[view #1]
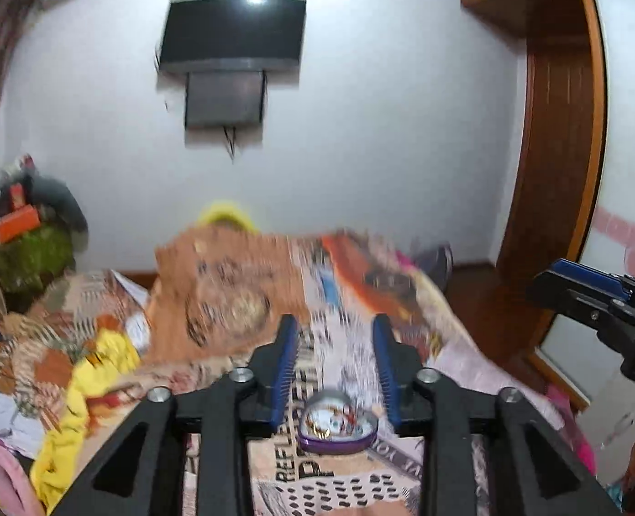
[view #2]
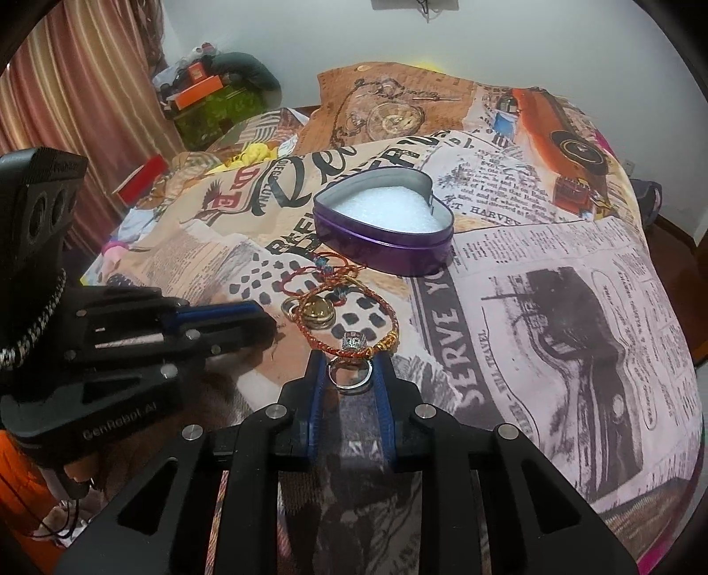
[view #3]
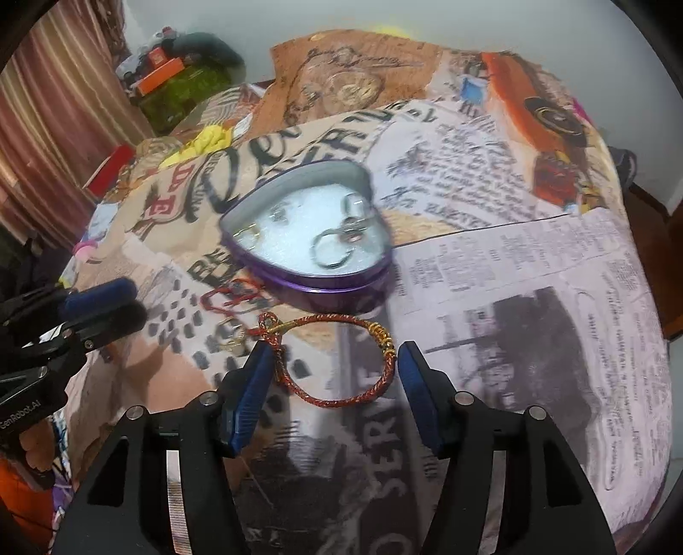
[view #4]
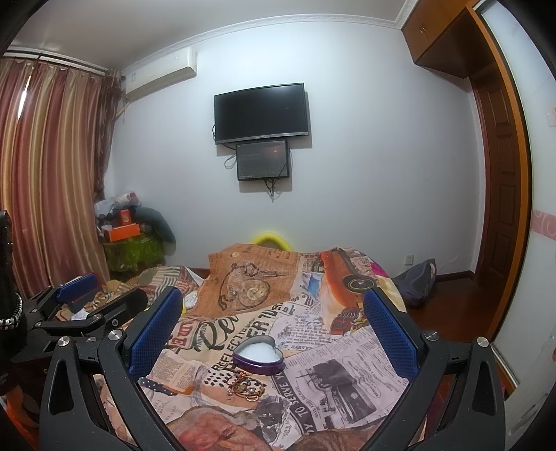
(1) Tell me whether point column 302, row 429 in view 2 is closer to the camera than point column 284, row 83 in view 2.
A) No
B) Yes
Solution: B
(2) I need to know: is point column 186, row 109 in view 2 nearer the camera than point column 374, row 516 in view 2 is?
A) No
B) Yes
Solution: A
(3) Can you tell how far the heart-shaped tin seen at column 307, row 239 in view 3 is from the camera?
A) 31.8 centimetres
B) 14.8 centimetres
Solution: B
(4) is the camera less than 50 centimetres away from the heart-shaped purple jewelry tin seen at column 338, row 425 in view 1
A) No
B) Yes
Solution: B
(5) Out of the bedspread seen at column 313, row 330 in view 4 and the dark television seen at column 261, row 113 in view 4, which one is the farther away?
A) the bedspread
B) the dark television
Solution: B
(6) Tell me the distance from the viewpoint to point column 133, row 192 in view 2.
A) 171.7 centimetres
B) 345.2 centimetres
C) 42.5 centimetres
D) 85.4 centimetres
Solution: D
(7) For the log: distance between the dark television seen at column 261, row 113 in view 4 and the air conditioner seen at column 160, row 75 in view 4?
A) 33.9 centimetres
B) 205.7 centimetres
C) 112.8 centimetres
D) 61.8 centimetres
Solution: C
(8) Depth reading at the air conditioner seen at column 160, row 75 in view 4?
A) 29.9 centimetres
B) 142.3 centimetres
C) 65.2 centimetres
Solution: B
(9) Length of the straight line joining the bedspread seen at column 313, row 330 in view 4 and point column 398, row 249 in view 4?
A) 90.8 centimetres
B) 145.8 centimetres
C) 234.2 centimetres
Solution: B
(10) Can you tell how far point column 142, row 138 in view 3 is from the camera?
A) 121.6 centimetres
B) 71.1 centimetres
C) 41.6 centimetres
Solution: A
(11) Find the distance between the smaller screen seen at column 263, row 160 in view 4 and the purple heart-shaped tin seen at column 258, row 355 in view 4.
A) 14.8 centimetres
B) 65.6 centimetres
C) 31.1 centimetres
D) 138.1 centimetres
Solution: D
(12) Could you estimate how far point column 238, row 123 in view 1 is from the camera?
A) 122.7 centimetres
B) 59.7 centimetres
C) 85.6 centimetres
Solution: A
